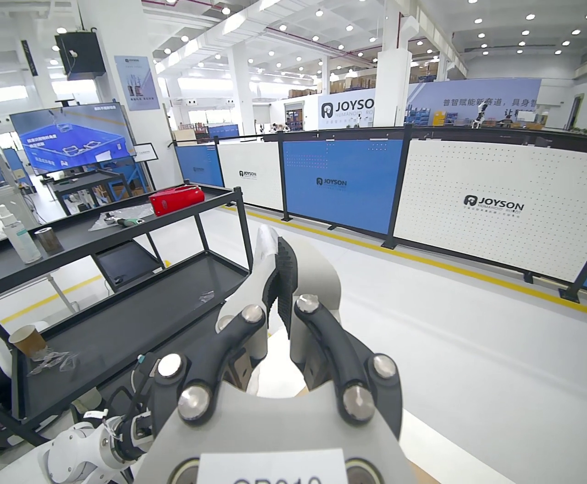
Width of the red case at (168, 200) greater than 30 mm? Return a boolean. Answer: True
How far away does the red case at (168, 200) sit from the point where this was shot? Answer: Approximately 0.624 m.
